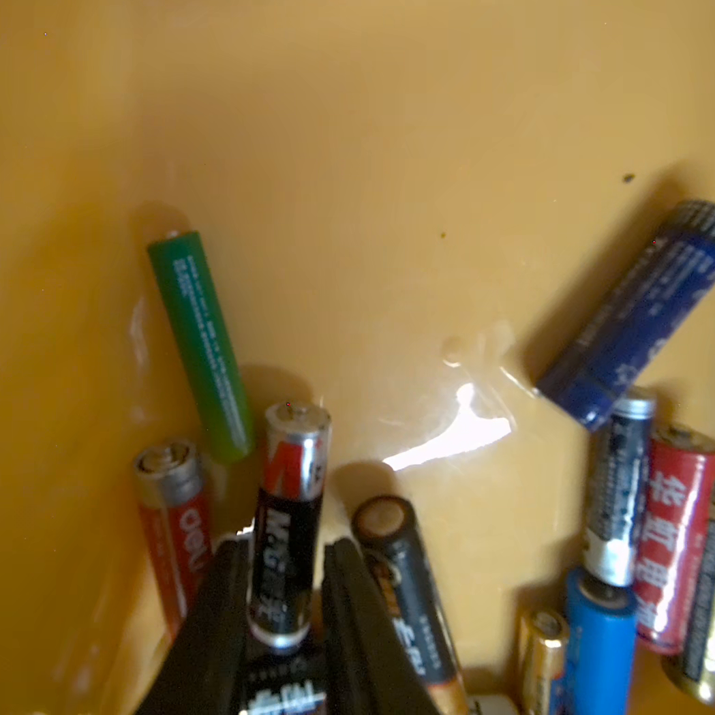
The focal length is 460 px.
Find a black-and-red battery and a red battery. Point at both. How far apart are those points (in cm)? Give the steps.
Black-and-red battery: at (290, 519), depth ≈ 8.5 cm
Red battery: at (180, 535), depth ≈ 8.6 cm
Difference in the image plane ≈ 2.1 cm
Depth difference = 8.6 - 8.5 = 0.1 cm
Total distance = sqrt(difference in the image plane^2 + depth difference^2) = sqrt(2.1^2 + 0.1^2) = 2.1 cm
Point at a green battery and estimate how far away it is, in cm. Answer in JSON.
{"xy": [201, 344], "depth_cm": 8.7}
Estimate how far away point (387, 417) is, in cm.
10.2
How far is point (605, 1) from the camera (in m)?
0.089
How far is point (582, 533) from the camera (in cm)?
11.0
